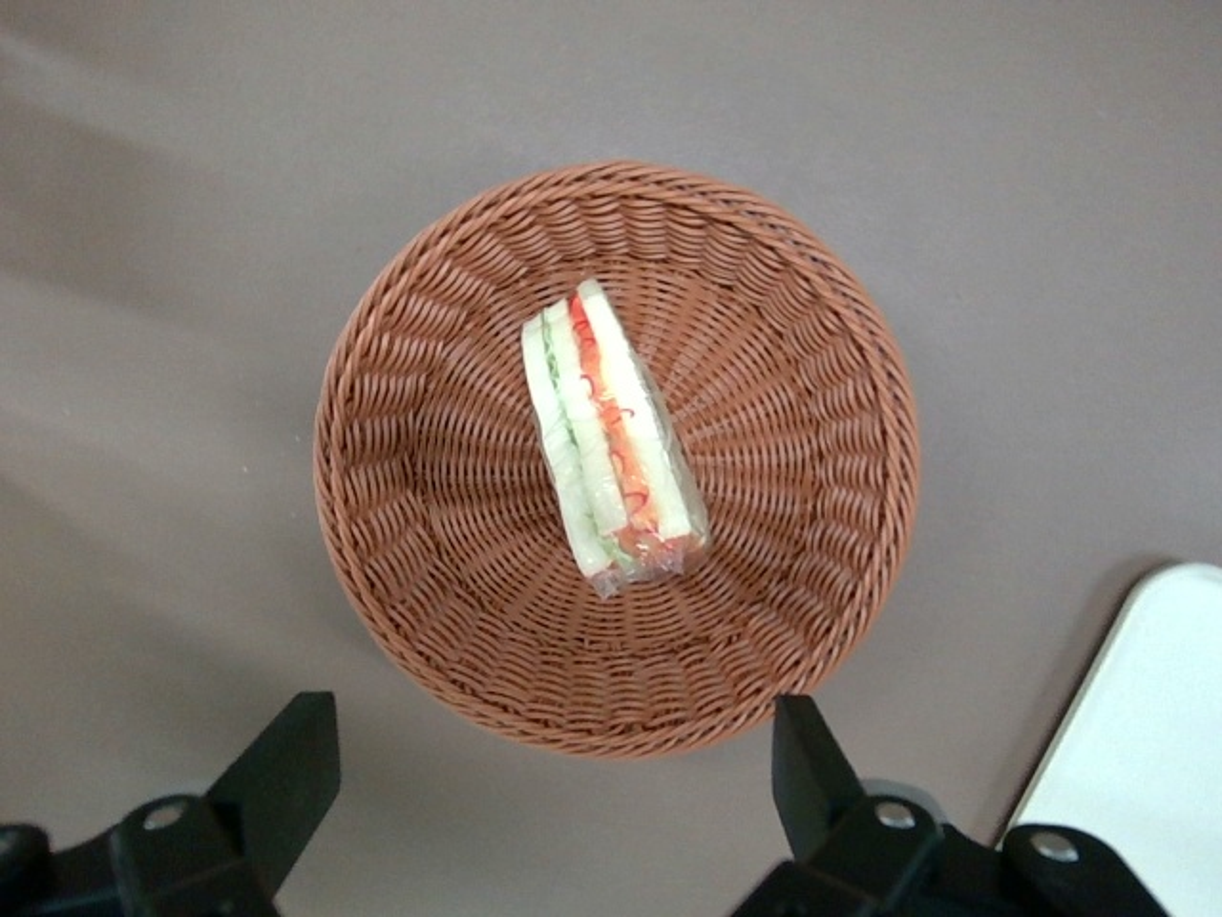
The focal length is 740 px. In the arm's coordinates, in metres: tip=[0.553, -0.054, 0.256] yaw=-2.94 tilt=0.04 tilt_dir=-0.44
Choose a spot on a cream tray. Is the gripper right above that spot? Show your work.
Cream tray: pixel (1146, 767)
Spot straight below the gripper: (592, 560)
Offset right in the image ~ 0.314 m
Offset up in the image ~ -0.164 m
Image right, in the arm's axes = (cos(yaw), sin(yaw)) = (cos(-2.94), sin(-2.94)) = (-0.980, -0.200)
Image up, in the arm's axes = (-sin(yaw), cos(yaw)) = (0.200, -0.980)
Move = offset right * image right + offset up * image up = 0.314 * (-0.980, -0.200) + (-0.164) * (0.200, -0.980) = (-0.341, 0.098) m
Target = tip + move = (0.553, -0.054) + (-0.341, 0.098) = (0.212, 0.044) m
Length of the move = sqrt((-0.341)**2 + 0.098**2) = 0.355 m
Lined up (within 0.02 m)? 0.355 >= 0.02, so no
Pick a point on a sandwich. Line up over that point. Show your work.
Sandwich: pixel (611, 438)
Spot straight below the gripper: (592, 560)
Offset right in the image ~ 0.007 m
Offset up in the image ~ 0.044 m
Image right, in the arm's axes = (cos(yaw), sin(yaw)) = (cos(-2.94), sin(-2.94)) = (-0.980, -0.200)
Image up, in the arm's axes = (-sin(yaw), cos(yaw)) = (0.200, -0.980)
Move = offset right * image right + offset up * image up = 0.007 * (-0.980, -0.200) + 0.044 * (0.200, -0.980) = (0.002, -0.045) m
Target = tip + move = (0.553, -0.054) + (0.002, -0.045) = (0.555, -0.099) m
Length of the move = sqrt(0.002**2 + (-0.045)**2) = 0.045 m
Lined up before moving (within 0.02 m)? 0.045 >= 0.02, so no
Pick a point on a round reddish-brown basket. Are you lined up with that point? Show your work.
Round reddish-brown basket: pixel (802, 556)
Spot straight below the gripper: (592, 560)
Offset right in the image ~ 0.107 m
Offset up in the image ~ -0.031 m
Image right, in the arm's axes = (cos(yaw), sin(yaw)) = (cos(-2.94), sin(-2.94)) = (-0.980, -0.200)
Image up, in the arm's axes = (-sin(yaw), cos(yaw)) = (0.200, -0.980)
Move = offset right * image right + offset up * image up = 0.107 * (-0.980, -0.200) + (-0.031) * (0.200, -0.980) = (-0.111, 0.009) m
Target = tip + move = (0.553, -0.054) + (-0.111, 0.009) = (0.442, -0.045) m
Length of the move = sqrt((-0.111)**2 + 0.009**2) = 0.111 m
Lined up (within 0.02 m)? 0.111 >= 0.02, so no
